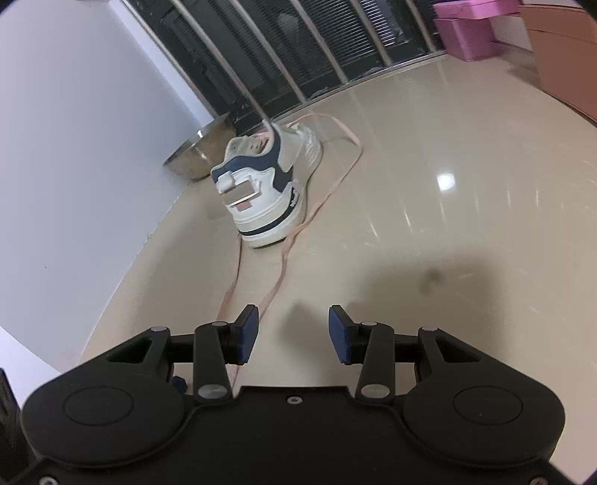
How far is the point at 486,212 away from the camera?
159mm

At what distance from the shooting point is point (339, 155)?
0.340 meters

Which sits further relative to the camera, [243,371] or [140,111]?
[140,111]

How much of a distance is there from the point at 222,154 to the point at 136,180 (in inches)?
9.01

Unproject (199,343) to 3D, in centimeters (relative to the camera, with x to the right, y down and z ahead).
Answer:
(-2.7, 2.8, 7.4)

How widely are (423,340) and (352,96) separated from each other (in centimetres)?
55.8

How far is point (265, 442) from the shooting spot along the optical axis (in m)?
0.039

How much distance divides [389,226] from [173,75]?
86.1 cm

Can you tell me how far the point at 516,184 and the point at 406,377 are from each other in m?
0.163

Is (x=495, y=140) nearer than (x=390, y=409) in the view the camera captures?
No

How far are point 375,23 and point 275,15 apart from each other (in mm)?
245

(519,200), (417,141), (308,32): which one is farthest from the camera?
(308,32)

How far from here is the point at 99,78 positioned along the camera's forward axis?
0.501 m

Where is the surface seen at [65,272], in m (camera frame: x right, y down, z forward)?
(-0.452, 0.053, 0.410)

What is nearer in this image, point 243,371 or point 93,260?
point 243,371

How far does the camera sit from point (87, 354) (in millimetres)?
364

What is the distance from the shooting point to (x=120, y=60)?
55.9cm

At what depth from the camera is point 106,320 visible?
1.317 ft

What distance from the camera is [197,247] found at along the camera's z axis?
37.3cm

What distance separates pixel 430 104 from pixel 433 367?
0.376 m

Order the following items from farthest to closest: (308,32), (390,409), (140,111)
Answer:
(140,111)
(308,32)
(390,409)

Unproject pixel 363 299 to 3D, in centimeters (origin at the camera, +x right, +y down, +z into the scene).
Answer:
(4.5, 3.4, 17.3)

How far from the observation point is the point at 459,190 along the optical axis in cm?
18.7
